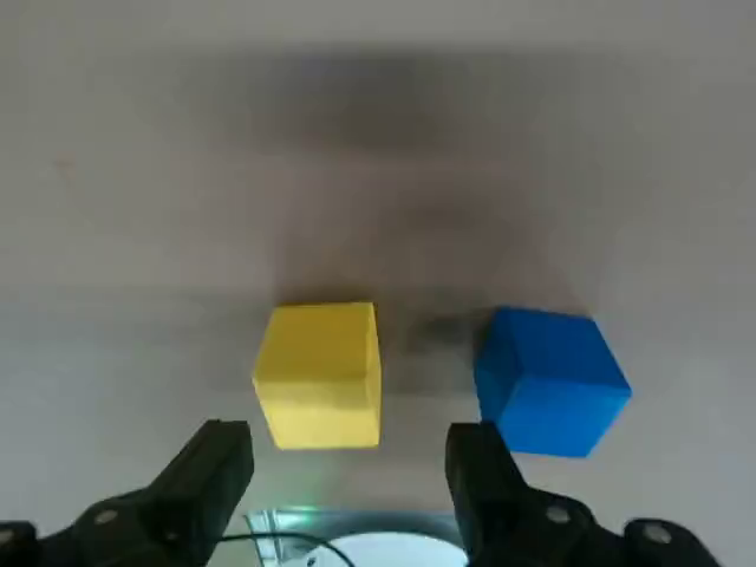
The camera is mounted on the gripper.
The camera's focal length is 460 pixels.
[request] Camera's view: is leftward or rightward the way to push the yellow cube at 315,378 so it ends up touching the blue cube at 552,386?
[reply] rightward
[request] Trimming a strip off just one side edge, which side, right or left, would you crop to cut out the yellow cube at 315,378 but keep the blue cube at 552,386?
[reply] left
